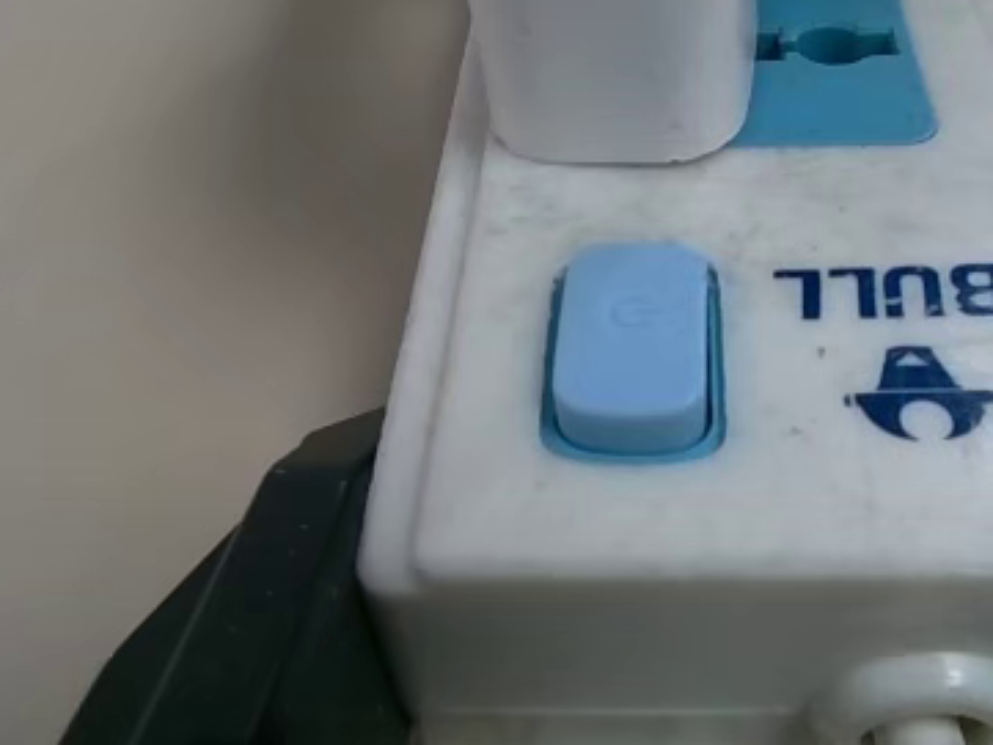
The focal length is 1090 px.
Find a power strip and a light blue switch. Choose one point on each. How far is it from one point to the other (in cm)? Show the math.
Power strip: at (862, 377), depth: about 7.9 cm
Light blue switch: at (634, 350), depth: about 7.6 cm
Difference across the image: about 1.7 cm
Depth difference = 7.9 - 7.6 = 0.3 cm
Distance = sqrt(difference across the image^2 + depth difference^2) = sqrt(1.7^2 + 0.3^2) = 1.7 cm
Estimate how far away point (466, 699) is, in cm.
7.9
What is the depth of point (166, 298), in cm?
12.9
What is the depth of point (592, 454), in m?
0.07
